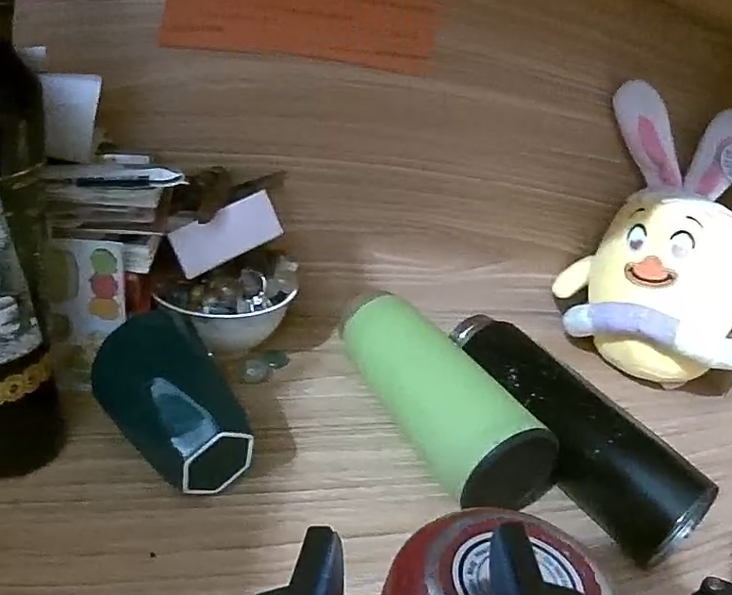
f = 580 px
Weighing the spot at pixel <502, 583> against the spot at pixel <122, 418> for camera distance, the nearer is the spot at pixel <502, 583>.
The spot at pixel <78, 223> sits 12.1 inches from the camera.
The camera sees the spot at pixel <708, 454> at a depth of 16.2 inches.
